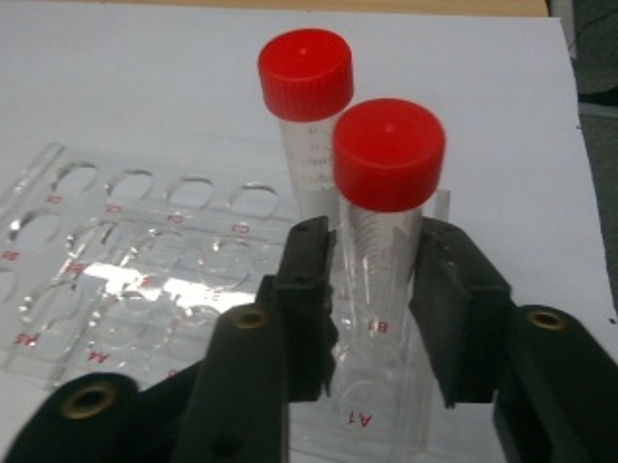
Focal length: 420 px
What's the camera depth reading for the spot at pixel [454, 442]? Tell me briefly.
15 cm, roughly.
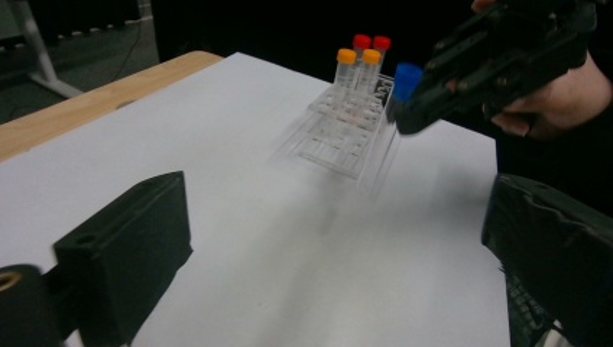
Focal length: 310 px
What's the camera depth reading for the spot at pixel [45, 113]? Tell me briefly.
42 cm, roughly.
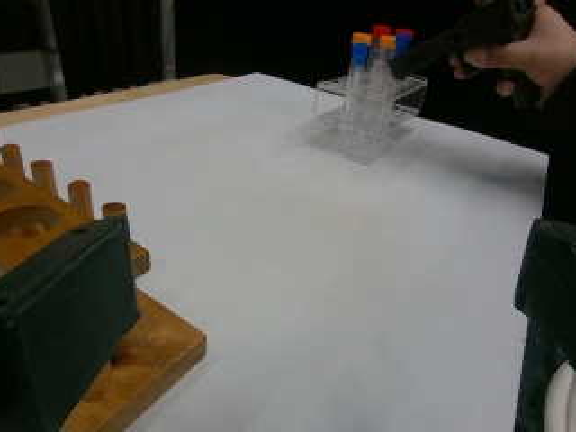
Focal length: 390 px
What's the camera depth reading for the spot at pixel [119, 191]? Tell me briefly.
33 cm, roughly.
